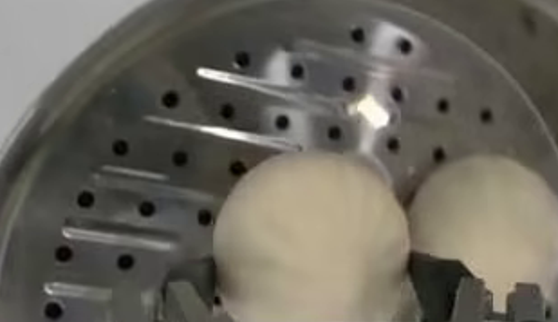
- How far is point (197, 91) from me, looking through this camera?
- 9.8 in
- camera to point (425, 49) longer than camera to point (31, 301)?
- yes
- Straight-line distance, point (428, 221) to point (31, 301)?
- 6.5 in
